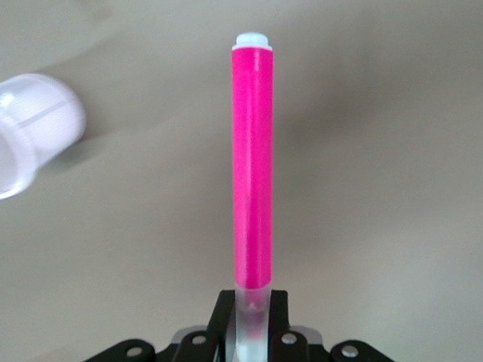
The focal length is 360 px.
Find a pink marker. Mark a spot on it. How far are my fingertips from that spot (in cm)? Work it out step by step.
Where the fingertips would meet: at (252, 311), depth ≈ 16.4 cm
Pink marker: at (252, 58), depth ≈ 11.4 cm
Forward = object depth - fingertip depth = 11.4 - 16.4 = -5.0 cm
Right of the fingertips ≈ 0.3 cm
Down from the fingertips ≈ -10.0 cm
Total distance = √(forward² + right² + down²) = √((-5.0)² + 0.3² + (-10.0)²) = 11.2 cm
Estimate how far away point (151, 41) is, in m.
0.335
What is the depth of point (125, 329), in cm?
52.6
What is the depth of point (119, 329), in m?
0.524
